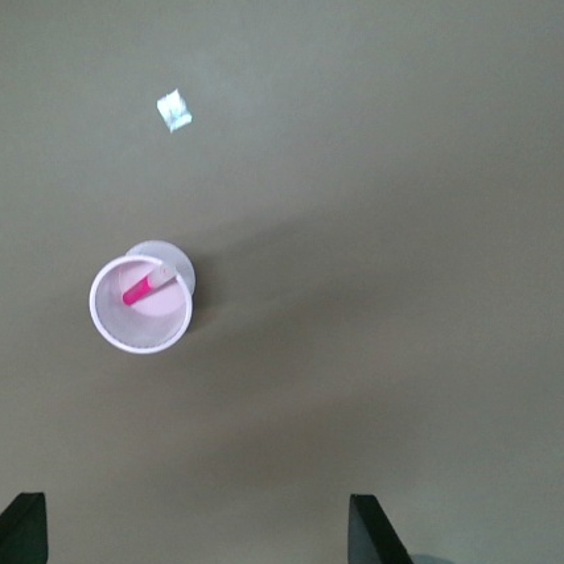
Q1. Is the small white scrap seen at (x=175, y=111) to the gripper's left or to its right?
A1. left

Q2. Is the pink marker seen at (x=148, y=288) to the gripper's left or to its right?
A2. left

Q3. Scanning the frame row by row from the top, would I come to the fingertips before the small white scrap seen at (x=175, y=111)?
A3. no

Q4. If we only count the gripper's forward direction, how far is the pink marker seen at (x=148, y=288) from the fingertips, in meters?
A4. ~0.357 m

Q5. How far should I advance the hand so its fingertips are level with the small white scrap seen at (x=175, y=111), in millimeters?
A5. ~337 mm

